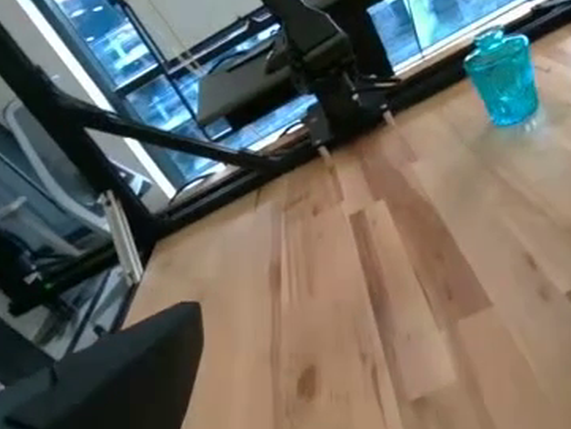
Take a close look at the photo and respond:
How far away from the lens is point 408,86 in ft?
2.54

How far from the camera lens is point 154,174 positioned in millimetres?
3612

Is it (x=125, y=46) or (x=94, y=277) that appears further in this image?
(x=125, y=46)

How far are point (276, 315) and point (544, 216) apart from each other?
0.854 ft

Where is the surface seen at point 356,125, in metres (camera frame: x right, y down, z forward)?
(0.108, -0.132, 0.765)

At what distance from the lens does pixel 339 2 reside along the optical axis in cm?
107.7

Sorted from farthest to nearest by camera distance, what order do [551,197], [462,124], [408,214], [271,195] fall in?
[271,195] → [462,124] → [408,214] → [551,197]

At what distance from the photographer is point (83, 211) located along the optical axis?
2.41m

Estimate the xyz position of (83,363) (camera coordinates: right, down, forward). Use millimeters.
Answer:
(-29, 22, 78)

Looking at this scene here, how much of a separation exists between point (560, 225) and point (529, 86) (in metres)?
0.22

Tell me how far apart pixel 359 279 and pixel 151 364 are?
0.40m

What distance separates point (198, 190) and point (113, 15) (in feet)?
10.11

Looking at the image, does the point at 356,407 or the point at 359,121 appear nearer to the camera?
the point at 356,407

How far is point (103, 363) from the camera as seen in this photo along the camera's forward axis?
0.253 feet

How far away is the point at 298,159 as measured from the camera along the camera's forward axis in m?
0.79

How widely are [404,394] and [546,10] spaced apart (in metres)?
0.65

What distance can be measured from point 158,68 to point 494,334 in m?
3.62

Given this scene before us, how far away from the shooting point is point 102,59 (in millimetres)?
3695

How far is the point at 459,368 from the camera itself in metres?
0.33

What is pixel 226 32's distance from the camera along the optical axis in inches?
136.09

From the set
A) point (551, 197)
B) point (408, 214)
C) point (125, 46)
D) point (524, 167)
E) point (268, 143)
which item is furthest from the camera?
point (125, 46)

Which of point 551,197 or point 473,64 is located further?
point 473,64

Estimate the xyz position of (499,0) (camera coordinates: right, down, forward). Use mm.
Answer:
(1434, -1434, 3339)
